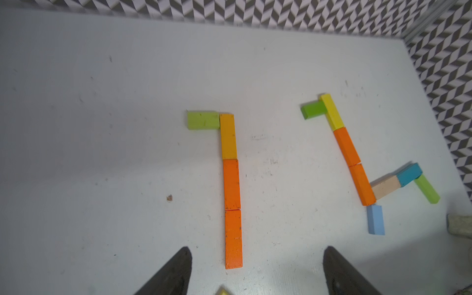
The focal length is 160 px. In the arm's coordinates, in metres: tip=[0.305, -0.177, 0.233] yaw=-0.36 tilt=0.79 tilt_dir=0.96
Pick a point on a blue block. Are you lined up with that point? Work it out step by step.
Blue block: pixel (374, 209)
Where the gripper would land, going straight down: (220, 221)
Gap right in the picture ≈ 0.334 m
Gap up in the picture ≈ 0.020 m
Picture right, in the arm's axes = (cos(yaw), sin(yaw)) = (cos(-0.36), sin(-0.36)) = (0.936, -0.352)
Picture up, in the arm's axes = (-sin(yaw), cos(yaw)) = (0.352, 0.936)
Move = gap right * picture right + gap up * picture up = 0.334 * (0.936, -0.352) + 0.020 * (0.352, 0.936) = (0.320, -0.099) m
Target = tip + move = (0.305, -0.177) + (0.320, -0.099) = (0.625, -0.276) m
Length of the move = sqrt(0.320^2 + (-0.099)^2) = 0.335 m
Lined up (within 0.02 m)? 0.335 >= 0.02, so no
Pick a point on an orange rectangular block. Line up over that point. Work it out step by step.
Orange rectangular block: pixel (353, 160)
Where the gripper would land, going straight down: (220, 221)
Gap right in the picture ≈ 0.295 m
Gap up in the picture ≈ 0.122 m
Picture right, in the arm's axes = (cos(yaw), sin(yaw)) = (cos(-0.36), sin(-0.36)) = (0.936, -0.352)
Picture up, in the arm's axes = (-sin(yaw), cos(yaw)) = (0.352, 0.936)
Move = gap right * picture right + gap up * picture up = 0.295 * (0.936, -0.352) + 0.122 * (0.352, 0.936) = (0.319, 0.010) m
Target = tip + move = (0.305, -0.177) + (0.319, 0.010) = (0.624, -0.167) m
Length of the move = sqrt(0.319^2 + 0.010^2) = 0.319 m
Lined up before moving (within 0.02 m)? 0.319 >= 0.02, so no
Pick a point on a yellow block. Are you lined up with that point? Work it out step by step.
Yellow block: pixel (335, 121)
Where the gripper would land, going straight down: (220, 221)
Gap right in the picture ≈ 0.261 m
Gap up in the picture ≈ 0.209 m
Picture right, in the arm's axes = (cos(yaw), sin(yaw)) = (cos(-0.36), sin(-0.36)) = (0.936, -0.352)
Picture up, in the arm's axes = (-sin(yaw), cos(yaw)) = (0.352, 0.936)
Move = gap right * picture right + gap up * picture up = 0.261 * (0.936, -0.352) + 0.209 * (0.352, 0.936) = (0.318, 0.104) m
Target = tip + move = (0.305, -0.177) + (0.318, 0.104) = (0.623, -0.073) m
Length of the move = sqrt(0.318^2 + 0.104^2) = 0.335 m
Lined up (within 0.02 m)? 0.335 >= 0.02, so no
